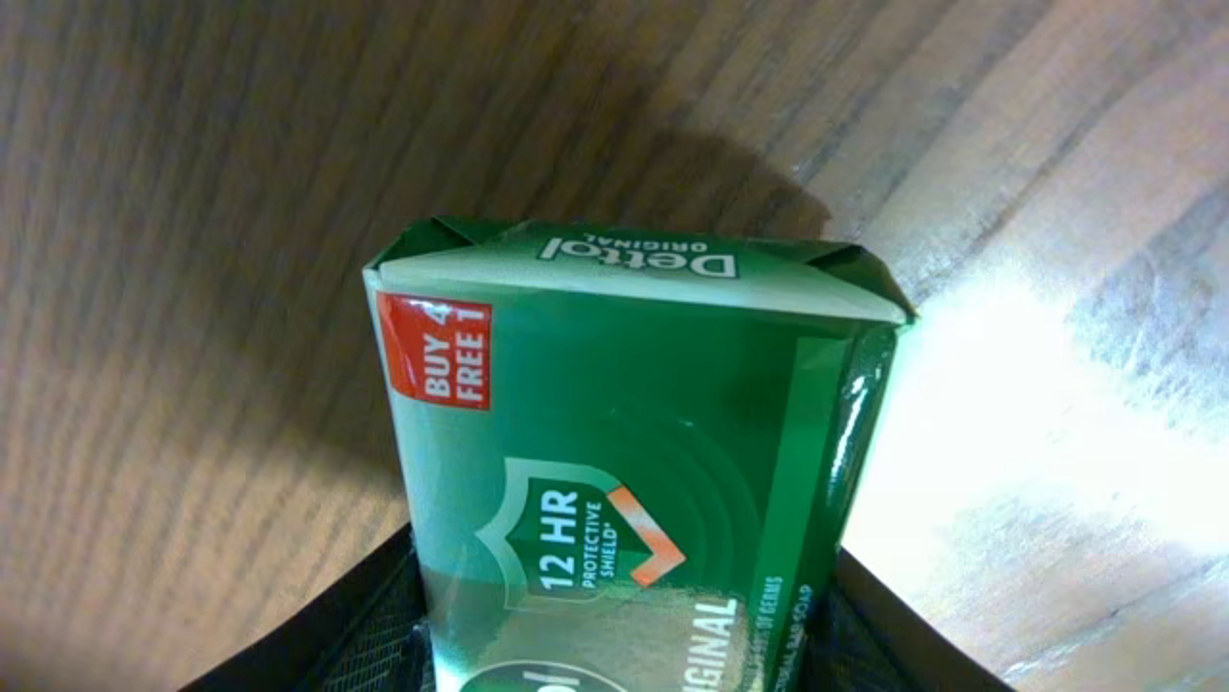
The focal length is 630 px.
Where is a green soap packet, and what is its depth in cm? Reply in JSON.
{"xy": [638, 371], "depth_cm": 5.8}
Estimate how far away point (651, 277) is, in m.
0.058
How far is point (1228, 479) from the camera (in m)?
0.092
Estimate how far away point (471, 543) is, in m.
0.069
